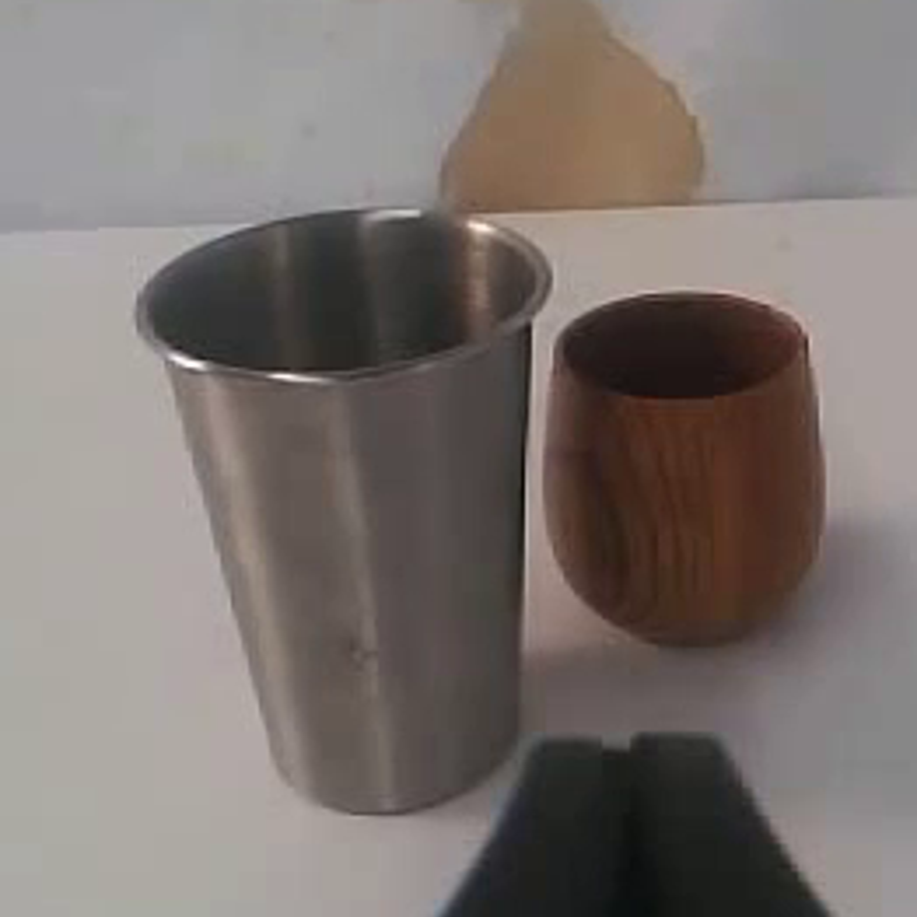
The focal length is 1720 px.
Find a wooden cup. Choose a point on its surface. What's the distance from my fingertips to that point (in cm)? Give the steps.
Where the fingertips would meet: at (619, 833), depth: about 12.0 cm
Wooden cup: at (684, 407), depth: about 42.1 cm
Ahead = object depth - fingertip depth = 42.1 - 12.0 = 30.1 cm
Right of the fingertips: about 2.0 cm
Down from the fingertips: about -2.4 cm
Straight-line distance = sqrt(ahead^2 + right^2 + down^2) = sqrt(30.1^2 + 2.0^2 + (-2.4)^2) = 30.3 cm
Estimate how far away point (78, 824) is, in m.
0.41
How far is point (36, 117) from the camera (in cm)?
73.3
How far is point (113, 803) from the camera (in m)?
0.41
